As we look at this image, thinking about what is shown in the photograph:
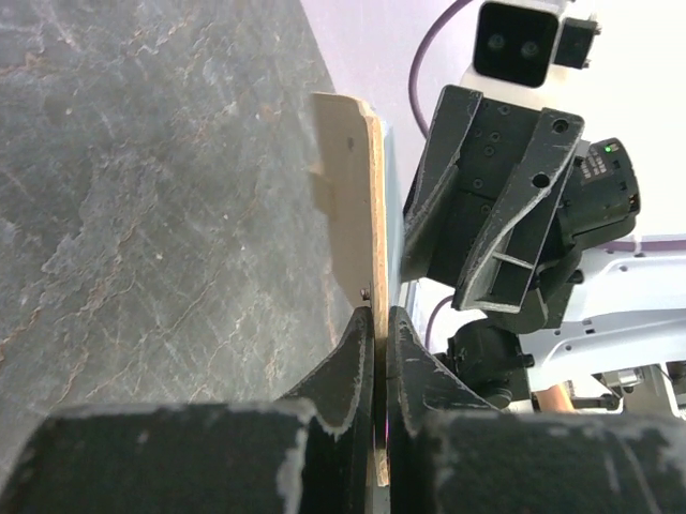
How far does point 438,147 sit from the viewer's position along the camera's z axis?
8.77 inches

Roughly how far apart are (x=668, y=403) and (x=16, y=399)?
1.131 m

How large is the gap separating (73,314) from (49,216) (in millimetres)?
40

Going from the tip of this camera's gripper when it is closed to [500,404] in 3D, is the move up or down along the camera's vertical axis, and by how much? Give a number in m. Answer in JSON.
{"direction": "down", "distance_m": 0.124}

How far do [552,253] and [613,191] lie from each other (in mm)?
60

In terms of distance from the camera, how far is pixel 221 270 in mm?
289

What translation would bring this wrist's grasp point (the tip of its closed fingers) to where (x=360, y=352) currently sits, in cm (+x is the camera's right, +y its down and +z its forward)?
(-0.9, 0.2, -4.6)

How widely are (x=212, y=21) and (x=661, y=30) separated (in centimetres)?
55.2

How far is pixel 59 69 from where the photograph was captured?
219 mm

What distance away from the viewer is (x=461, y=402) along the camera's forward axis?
0.245ft

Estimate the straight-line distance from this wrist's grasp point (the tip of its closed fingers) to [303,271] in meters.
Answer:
0.249

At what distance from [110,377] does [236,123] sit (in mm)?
218

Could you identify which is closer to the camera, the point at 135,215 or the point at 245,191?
the point at 135,215

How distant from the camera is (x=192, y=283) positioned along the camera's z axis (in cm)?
26.1

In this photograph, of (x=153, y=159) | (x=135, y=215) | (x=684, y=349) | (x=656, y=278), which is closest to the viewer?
(x=135, y=215)

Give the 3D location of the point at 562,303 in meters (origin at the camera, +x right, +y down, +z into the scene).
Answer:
(0.172, 0.036, 0.346)

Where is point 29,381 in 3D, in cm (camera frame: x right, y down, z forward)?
(-10.8, 4.3, 17.0)

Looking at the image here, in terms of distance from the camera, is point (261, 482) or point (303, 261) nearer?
point (261, 482)

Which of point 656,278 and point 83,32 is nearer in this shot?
point 83,32

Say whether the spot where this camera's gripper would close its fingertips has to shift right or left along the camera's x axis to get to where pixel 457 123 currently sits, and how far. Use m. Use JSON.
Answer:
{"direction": "right", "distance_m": 0.045}

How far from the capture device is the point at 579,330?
414mm

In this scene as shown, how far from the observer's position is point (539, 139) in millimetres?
213

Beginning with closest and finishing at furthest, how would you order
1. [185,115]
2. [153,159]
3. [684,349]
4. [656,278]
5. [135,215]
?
1. [135,215]
2. [153,159]
3. [185,115]
4. [656,278]
5. [684,349]

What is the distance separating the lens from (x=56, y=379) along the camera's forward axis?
17.9 centimetres

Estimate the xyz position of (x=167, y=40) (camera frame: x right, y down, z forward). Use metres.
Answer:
(-0.110, -0.138, 0.304)

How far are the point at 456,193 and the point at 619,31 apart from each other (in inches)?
20.15

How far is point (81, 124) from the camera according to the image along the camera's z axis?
0.222 metres
